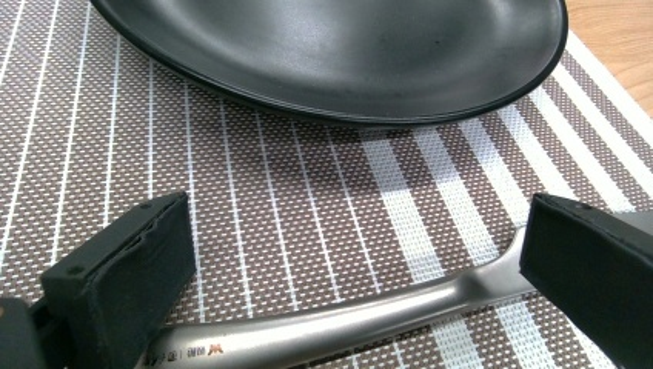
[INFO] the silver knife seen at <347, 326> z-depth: 91 mm
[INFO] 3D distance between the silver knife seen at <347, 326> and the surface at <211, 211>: 55 mm
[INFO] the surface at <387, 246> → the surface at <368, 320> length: 26 mm
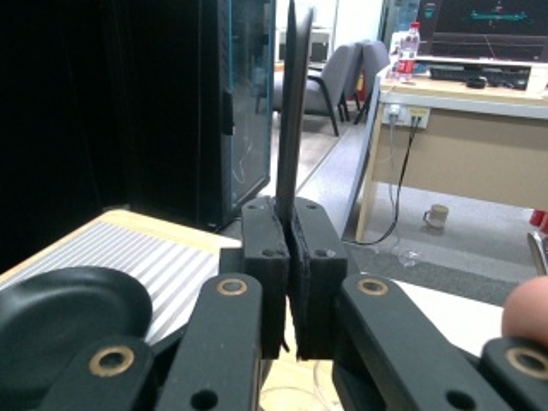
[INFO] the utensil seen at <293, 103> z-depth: 86 mm
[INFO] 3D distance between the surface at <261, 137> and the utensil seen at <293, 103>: 1967 mm
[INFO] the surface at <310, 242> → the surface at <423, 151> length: 1605 mm
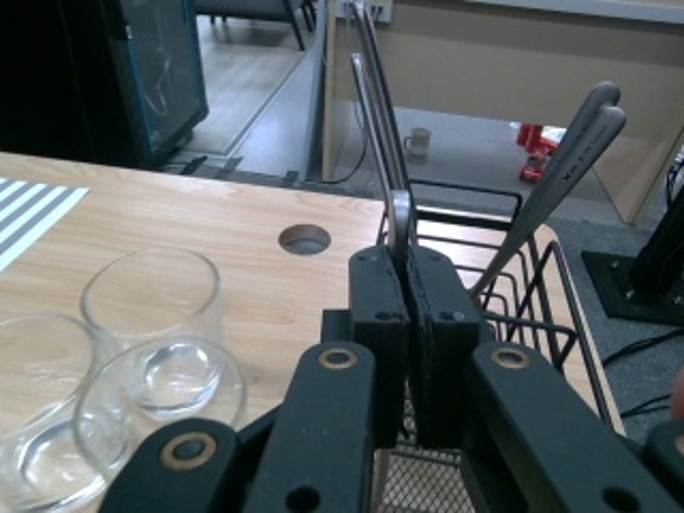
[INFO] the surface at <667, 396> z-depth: 1107 mm
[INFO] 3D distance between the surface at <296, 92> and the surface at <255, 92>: 218 mm
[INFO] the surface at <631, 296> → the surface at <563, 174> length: 1382 mm
